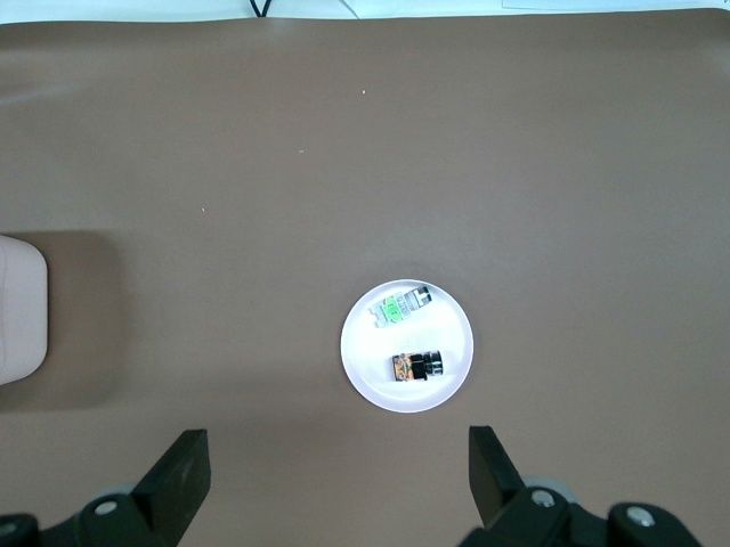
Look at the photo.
**Estimate, in the real 3D scene, the distance from pixel (465,271) to the switch at (416,366).**
The distance separating pixel (465,271) and the switch at (416,366) is roughly 0.154 metres.

**Find the distance between pixel (212,345) and the camera.**
Looking through the camera, pixel (212,345) is about 0.632 metres away.

**Pixel (61,425) or pixel (529,501): which one is farther away from the camera?**
Of pixel (61,425) and pixel (529,501), the more distant from the viewpoint is pixel (61,425).

**What depth would a depth sensor at the camera report for the switch at (416,366)?**
The switch at (416,366) has a depth from the camera of 0.601 metres.

**Distance from camera to pixel (318,479): does it exceed 2 metres? Write 1 for yes and 0 for no.**
0

